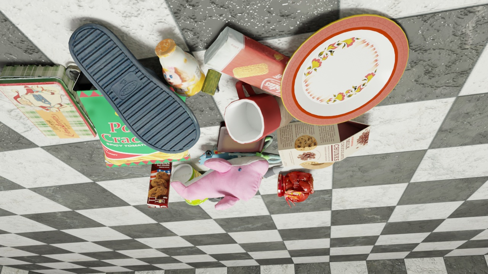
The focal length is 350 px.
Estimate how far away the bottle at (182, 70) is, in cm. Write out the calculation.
Edges: (157, 43), (200, 91)
Actual size ~ 10.9 cm
Apparent size = sqrt((200 - 157)**2 + (91 - 43)**2) = 64 px
Distance = focal length * actual size / apparent size = 350 * 10.9 / 64 = 59.6 cm
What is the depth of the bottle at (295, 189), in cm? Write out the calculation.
Edges: (277, 188), (313, 188)
Actual size ~ 10.9 cm
Apparent size = 313 - 277 = 36 px
Distance = focal length * actual size / apparent size = 350 * 10.9 / 36 = 106.0 cm
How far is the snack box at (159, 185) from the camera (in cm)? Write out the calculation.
Edges: (161, 163), (157, 207)
Actual size ~ 11.9 cm
Apparent size = sqrt((161 - 157)**2 + (207 - 163)**2) = 44 px
Distance = focal length * actual size / apparent size = 350 * 11.9 / 44 = 94.7 cm
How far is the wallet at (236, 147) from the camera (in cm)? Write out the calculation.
Edges: (218, 135), (264, 143)
Actual size ~ 11.3 cm
Apparent size = sqrt((264 - 218)**2 + (143 - 135)**2) = 47 px
Distance = focal length * actual size / apparent size = 350 * 11.3 / 47 = 84.1 cm
